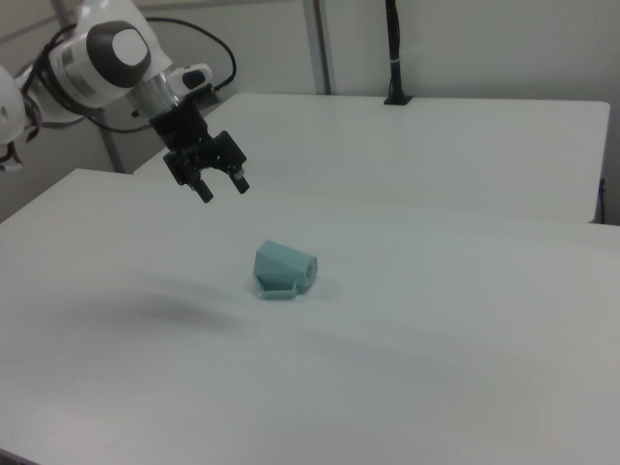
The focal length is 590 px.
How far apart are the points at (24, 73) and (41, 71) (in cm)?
3.8
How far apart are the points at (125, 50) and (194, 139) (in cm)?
18.2
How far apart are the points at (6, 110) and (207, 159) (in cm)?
36.7
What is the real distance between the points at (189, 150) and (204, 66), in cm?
13.6
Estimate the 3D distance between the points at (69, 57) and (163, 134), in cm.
18.4
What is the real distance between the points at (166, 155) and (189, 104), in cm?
11.4
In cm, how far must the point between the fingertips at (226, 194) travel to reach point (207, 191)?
4.5
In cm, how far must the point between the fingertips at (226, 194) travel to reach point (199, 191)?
5.0
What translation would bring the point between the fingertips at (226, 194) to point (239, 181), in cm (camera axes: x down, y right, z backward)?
-1.7, 2.8, 4.6
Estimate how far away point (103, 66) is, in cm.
76.5
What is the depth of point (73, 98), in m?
0.796
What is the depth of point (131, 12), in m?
0.845
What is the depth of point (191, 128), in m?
0.910
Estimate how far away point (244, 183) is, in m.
0.951
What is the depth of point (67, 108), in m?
0.811
